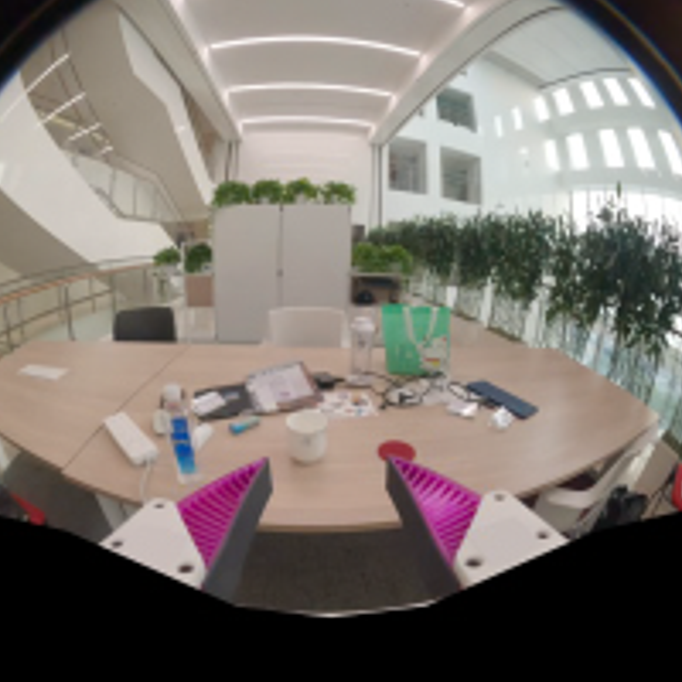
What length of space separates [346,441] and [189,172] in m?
6.836

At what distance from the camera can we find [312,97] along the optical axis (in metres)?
5.174

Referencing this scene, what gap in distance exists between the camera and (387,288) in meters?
3.673

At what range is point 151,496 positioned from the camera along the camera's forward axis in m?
0.433

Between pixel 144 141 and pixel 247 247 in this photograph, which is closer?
pixel 247 247

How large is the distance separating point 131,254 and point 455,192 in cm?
683.7

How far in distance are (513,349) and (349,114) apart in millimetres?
7463

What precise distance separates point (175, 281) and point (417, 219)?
13.391 feet

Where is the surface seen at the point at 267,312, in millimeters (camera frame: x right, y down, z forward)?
(-842, -336, 3350)

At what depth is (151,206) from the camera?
15.092ft

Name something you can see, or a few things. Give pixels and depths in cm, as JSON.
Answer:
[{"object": "white cup", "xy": [308, 434], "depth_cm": 57.8}, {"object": "round wooden table", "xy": [104, 404], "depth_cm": 72.1}, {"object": "blue-capped bottle", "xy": [182, 441], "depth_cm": 49.3}, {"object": "green pitcher", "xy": [414, 335], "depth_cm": 106.5}]

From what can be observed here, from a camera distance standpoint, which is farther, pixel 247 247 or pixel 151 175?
pixel 151 175

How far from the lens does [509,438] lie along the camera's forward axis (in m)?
0.698

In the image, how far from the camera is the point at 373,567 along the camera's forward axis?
1313 millimetres

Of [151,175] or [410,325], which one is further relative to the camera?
[151,175]

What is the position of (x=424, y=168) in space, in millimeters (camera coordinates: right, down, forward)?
(2050, -4182, 6156)

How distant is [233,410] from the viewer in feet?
2.586

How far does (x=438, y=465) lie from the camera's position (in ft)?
1.998
